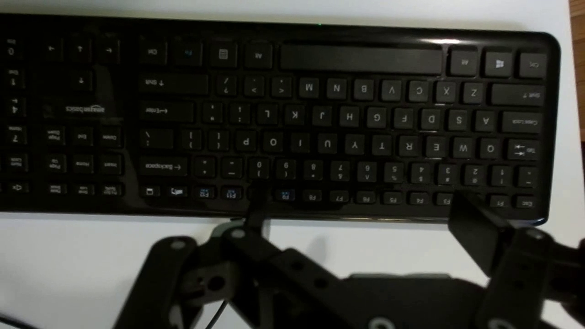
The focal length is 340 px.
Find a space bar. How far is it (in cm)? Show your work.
Pixel: (340, 58)
Opposite edges: (280, 56), (442, 62)
Size in pixels = sqrt((442 - 280)^2 + (62 - 56)^2) = 162 px
Real size: about 11.1 cm
Distance = focal length * real size / size in pixels = 340 * 11.1 / 162 = 23.3 cm
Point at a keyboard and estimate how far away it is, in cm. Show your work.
Pixel: (173, 117)
Opposite edges: (275, 217), (280, 24)
Size in pixels = sqrt((280 - 275)^2 + (217 - 24)^2) = 193 px
Real size: about 13.5 cm
Distance = focal length * real size / size in pixels = 340 * 13.5 / 193 = 23.8 cm
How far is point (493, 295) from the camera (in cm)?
7.9
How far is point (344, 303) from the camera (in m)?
0.07
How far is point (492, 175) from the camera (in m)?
0.23
